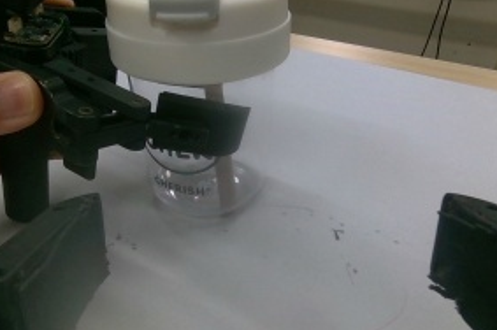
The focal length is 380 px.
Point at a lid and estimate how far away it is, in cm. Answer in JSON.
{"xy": [197, 27], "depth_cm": 13.3}
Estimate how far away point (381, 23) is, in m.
1.35
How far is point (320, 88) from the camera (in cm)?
33.5
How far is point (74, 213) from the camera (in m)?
0.08
